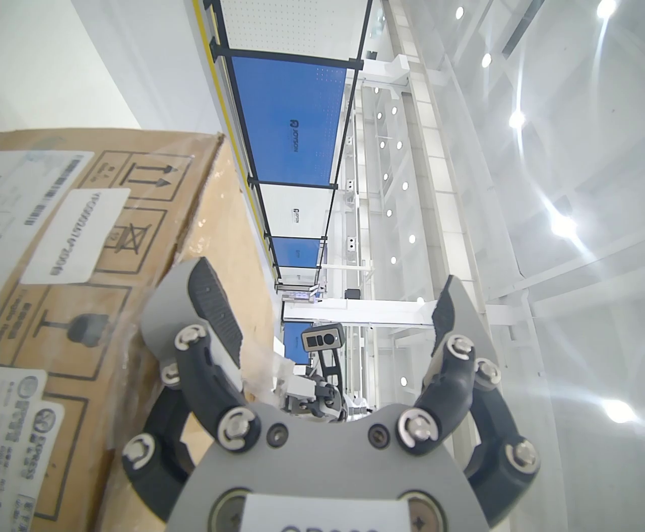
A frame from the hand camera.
Could you estimate how far the spot at (263,441) is from the camera? Give it in centimeters. A rough figure will do. Spell it out. Answer: six centimetres
What distance separates the spot at (88,248) from the camera? Give it in centimeters. A rough figure will do. Spell it out. Answer: nine centimetres
is the spot at (143,157) more distant from the lens than the spot at (88,104) Answer: no
How far is the spot at (162,258) from where the picture was taken? Give it in centimeters. A rough figure will do. Spell it out. Answer: nine centimetres
